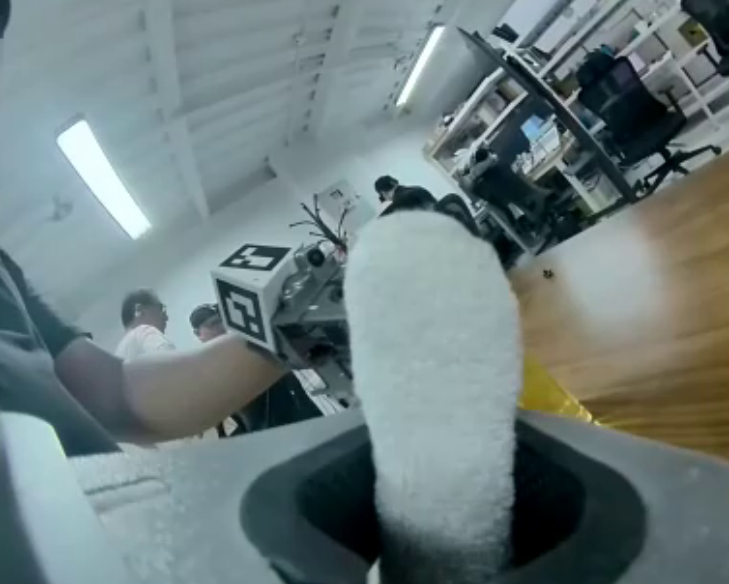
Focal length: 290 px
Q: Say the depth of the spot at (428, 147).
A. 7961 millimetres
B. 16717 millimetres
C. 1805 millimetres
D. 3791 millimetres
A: D. 3791 millimetres
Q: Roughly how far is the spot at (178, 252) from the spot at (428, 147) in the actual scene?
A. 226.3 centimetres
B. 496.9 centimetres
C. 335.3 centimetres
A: C. 335.3 centimetres
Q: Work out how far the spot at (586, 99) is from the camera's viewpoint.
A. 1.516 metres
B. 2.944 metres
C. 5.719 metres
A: A. 1.516 metres
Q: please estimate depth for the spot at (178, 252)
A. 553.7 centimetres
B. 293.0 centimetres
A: B. 293.0 centimetres
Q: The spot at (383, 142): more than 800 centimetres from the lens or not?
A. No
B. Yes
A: A. No
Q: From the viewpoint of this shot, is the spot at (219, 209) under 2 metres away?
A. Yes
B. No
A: B. No
